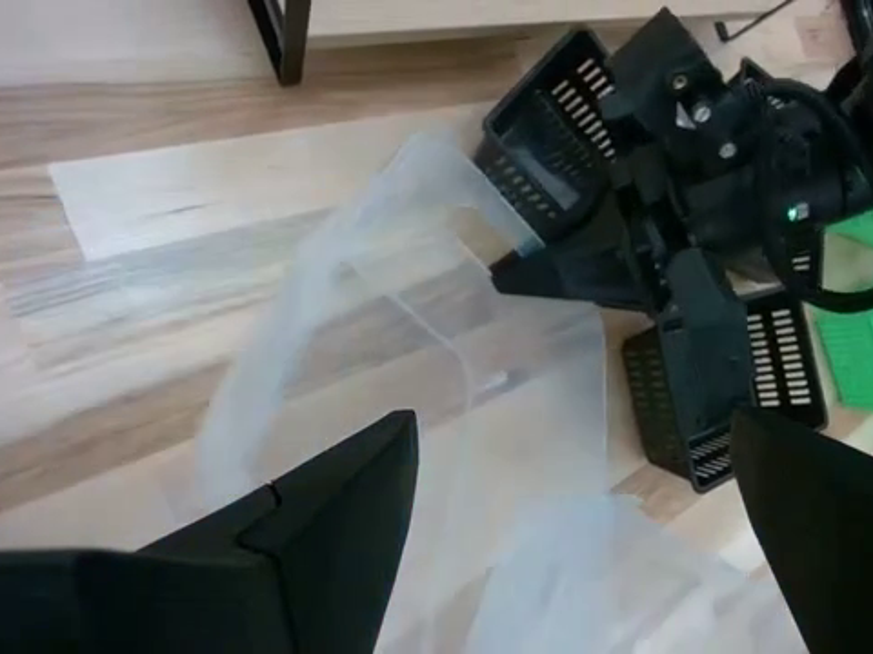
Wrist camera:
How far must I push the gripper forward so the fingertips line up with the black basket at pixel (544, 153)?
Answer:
About 12.6 in.
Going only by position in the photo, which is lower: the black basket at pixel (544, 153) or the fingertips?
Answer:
The fingertips.
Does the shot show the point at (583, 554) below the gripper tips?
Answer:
Yes.
